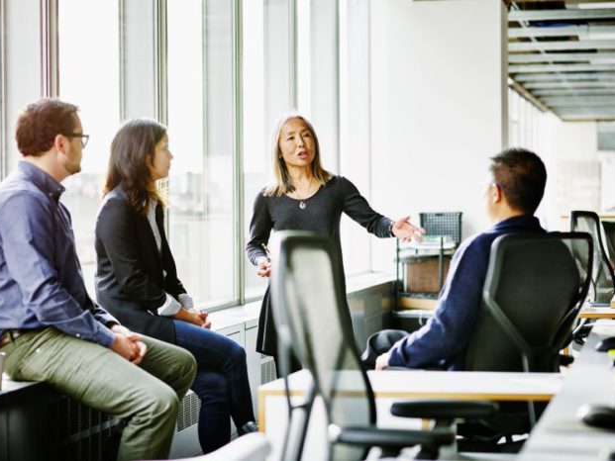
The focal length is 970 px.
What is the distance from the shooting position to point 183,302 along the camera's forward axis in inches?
167

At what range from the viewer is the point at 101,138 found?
470 centimetres

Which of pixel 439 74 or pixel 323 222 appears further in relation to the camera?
pixel 439 74

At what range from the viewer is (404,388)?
2.58m

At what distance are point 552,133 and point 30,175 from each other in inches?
903

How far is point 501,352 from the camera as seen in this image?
2.93 m

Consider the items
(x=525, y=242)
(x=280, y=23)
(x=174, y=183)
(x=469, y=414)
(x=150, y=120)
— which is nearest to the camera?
(x=469, y=414)

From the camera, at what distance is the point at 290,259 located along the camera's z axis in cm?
213

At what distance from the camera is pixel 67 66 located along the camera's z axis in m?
4.34

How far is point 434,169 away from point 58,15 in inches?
203

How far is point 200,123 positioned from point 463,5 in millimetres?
3920

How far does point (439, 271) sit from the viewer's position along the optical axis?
843cm

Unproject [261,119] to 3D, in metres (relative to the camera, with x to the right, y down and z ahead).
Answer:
(-0.32, -0.79, 6.89)

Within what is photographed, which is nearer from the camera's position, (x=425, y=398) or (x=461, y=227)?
(x=425, y=398)

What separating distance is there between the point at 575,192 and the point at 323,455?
2117 cm

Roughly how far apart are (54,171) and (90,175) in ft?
4.26

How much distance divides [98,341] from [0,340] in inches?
12.5

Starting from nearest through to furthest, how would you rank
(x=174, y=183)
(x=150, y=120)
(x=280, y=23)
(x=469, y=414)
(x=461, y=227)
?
1. (x=469, y=414)
2. (x=150, y=120)
3. (x=174, y=183)
4. (x=280, y=23)
5. (x=461, y=227)

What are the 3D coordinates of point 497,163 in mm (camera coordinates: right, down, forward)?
(610, -215, 3133)

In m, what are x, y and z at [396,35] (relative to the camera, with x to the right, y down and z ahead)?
(0.82, -1.79, 8.93)

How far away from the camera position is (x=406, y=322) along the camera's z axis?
862cm

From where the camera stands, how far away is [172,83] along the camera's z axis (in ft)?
17.8

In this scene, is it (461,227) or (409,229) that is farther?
(461,227)
